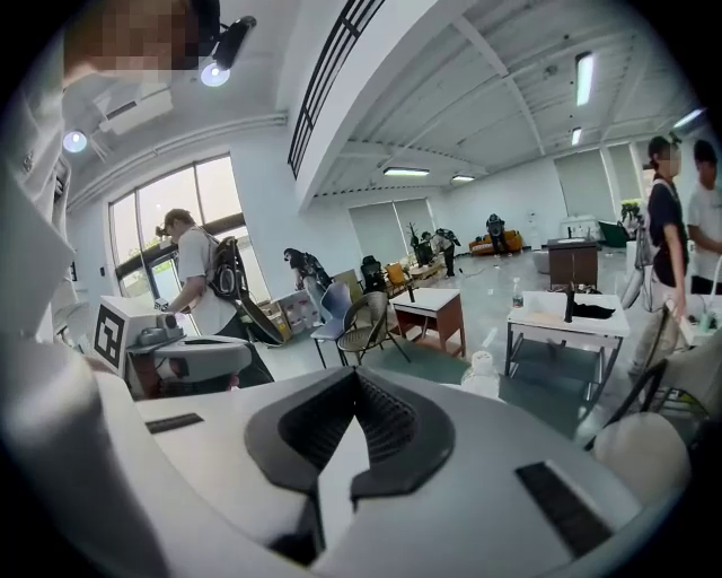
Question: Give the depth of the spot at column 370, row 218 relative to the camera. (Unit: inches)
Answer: 181.1 inches

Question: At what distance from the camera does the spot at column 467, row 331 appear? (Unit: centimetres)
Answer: 201.6 centimetres

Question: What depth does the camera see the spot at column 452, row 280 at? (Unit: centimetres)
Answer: 393.7 centimetres

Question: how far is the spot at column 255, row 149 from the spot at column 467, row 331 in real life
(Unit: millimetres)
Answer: 5512 millimetres

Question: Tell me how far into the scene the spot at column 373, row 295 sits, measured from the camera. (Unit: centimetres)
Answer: 155.5 centimetres

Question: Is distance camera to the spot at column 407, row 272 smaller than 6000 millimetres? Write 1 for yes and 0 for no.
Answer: 1

